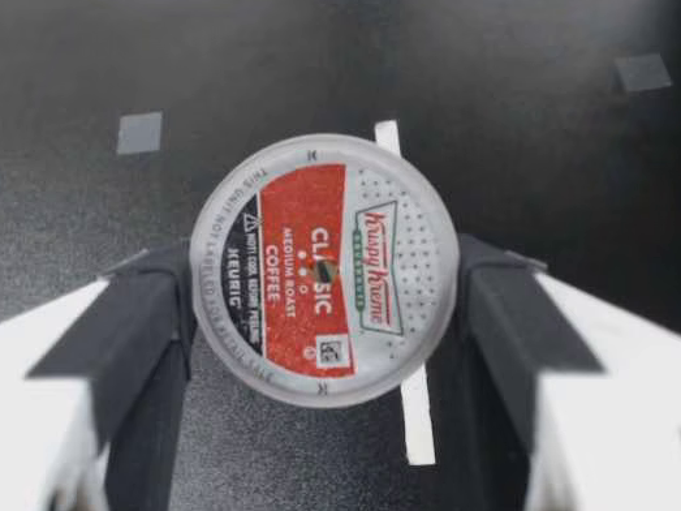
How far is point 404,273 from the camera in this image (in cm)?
11.8

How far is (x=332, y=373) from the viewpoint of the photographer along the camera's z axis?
11.8 cm

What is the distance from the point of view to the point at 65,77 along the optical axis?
38.7 cm

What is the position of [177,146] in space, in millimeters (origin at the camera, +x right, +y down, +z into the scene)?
(-70, -47, 355)

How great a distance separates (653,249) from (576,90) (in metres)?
0.081

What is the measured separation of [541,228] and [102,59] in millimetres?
219

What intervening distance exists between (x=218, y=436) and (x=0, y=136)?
0.184m

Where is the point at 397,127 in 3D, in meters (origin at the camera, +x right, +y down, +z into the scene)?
(0.024, -0.053, 0.347)

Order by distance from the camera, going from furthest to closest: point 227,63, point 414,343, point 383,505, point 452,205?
point 227,63
point 452,205
point 383,505
point 414,343

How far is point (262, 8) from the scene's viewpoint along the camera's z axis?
397 mm

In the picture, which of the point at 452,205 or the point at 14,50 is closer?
the point at 452,205

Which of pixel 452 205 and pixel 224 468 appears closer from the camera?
pixel 224 468

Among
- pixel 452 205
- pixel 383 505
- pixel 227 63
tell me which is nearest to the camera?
pixel 383 505

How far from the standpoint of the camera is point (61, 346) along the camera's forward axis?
0.079 metres

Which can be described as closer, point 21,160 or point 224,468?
point 224,468

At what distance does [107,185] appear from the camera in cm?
34.7

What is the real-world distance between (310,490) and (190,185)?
0.139 meters

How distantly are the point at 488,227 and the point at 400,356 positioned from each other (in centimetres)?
20.5

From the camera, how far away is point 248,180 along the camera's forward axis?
0.120 meters

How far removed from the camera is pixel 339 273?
11.9cm

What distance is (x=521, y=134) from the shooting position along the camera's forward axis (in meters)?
0.338

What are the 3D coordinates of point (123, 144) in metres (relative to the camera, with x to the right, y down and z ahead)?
(-0.095, -0.049, 0.359)
